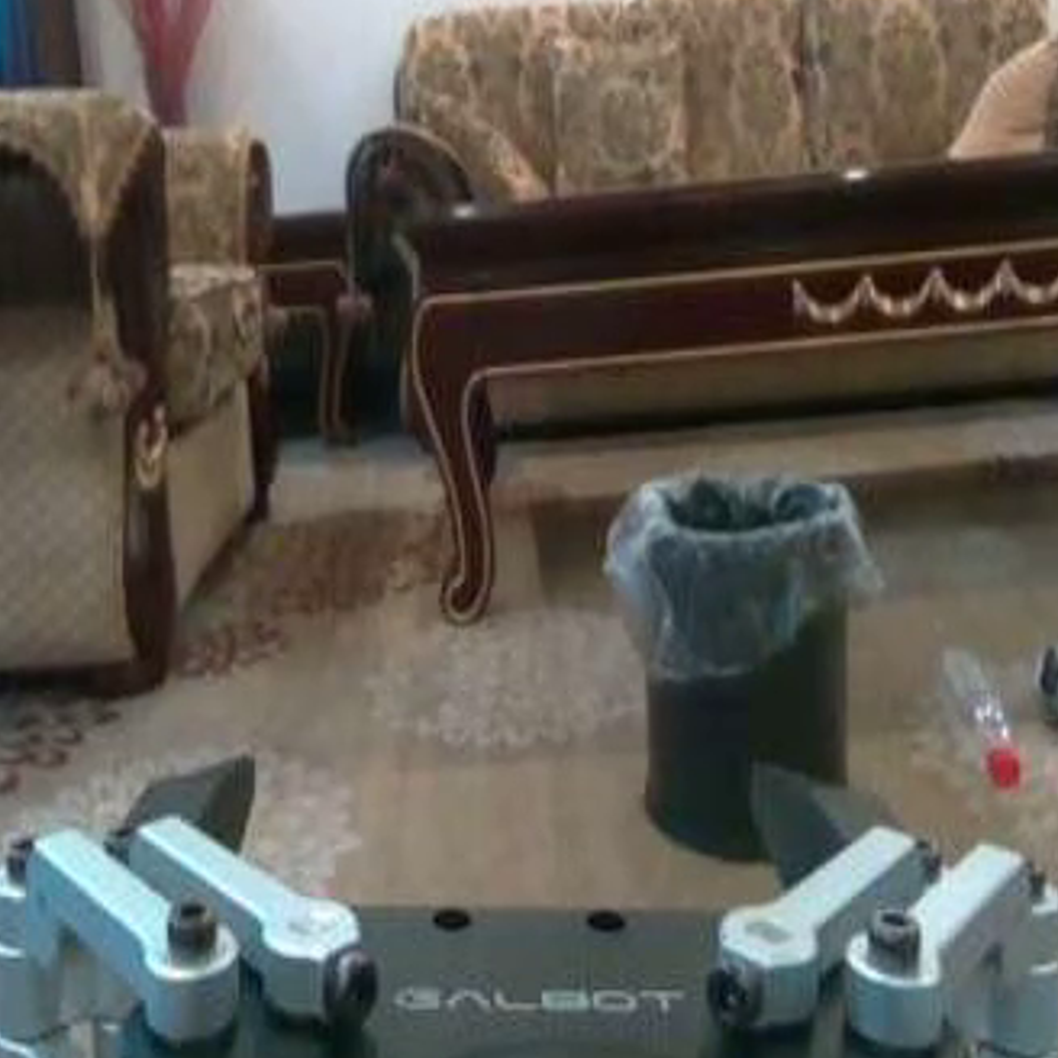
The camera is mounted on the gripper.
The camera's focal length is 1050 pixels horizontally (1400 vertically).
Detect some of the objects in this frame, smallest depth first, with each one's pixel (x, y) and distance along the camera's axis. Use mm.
1. black trash can: [737, 598]; 1023 mm
2. clear plastic bottle: [975, 714]; 1177 mm
3. beige throw pillow: [495, 169]; 2791 mm
4. wooden side table: [308, 272]; 2834 mm
5. beige throw pillow: [617, 108]; 3126 mm

